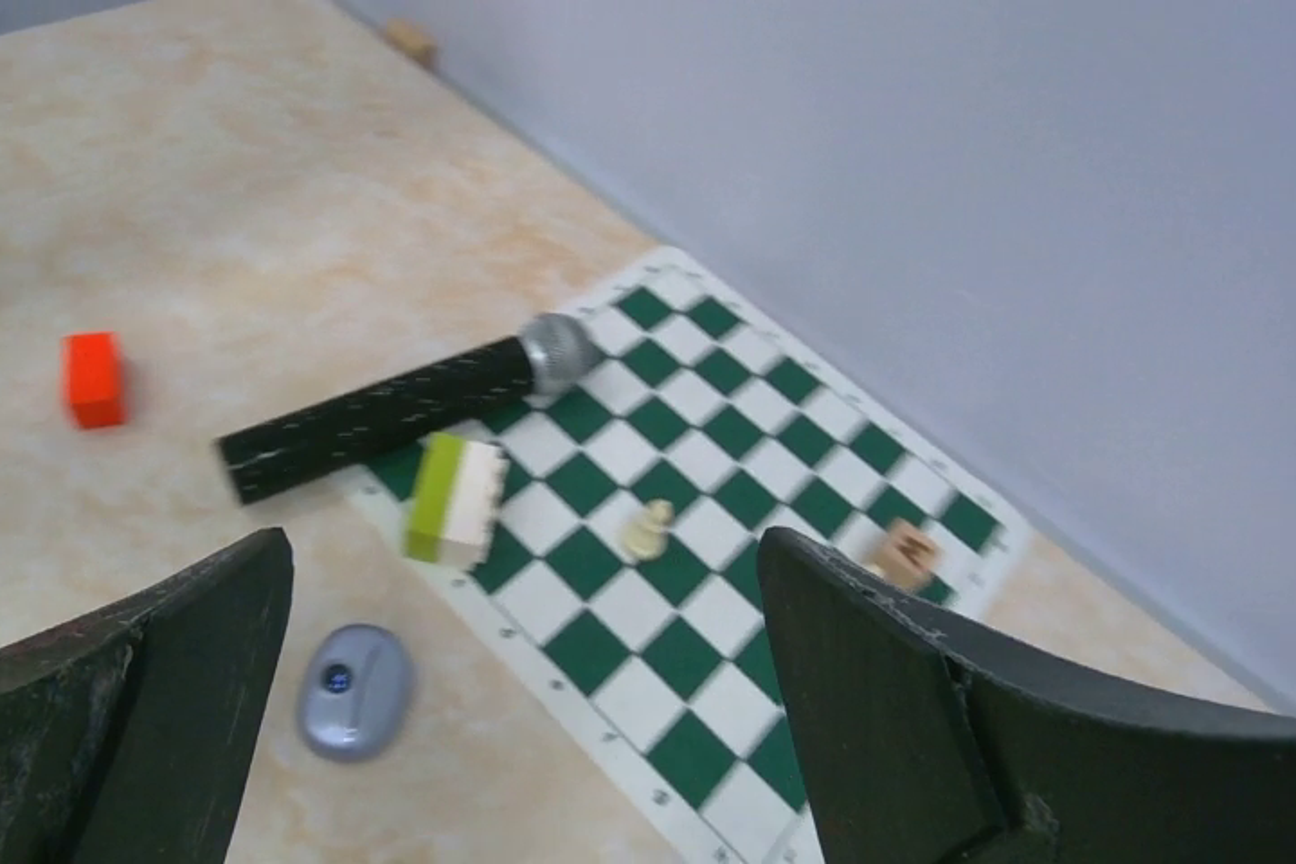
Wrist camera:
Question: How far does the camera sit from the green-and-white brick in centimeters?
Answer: Approx. 41.5 cm.

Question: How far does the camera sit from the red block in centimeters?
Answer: Approx. 42.4 cm.

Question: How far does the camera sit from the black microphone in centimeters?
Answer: Approx. 43.7 cm.

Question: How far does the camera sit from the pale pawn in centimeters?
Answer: Approx. 43.8 cm.

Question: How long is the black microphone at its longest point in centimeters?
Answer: Approx. 22.2 cm.

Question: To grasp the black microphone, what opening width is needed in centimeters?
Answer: Approx. 3.7 cm.

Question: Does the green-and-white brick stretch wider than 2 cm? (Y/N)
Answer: Y.

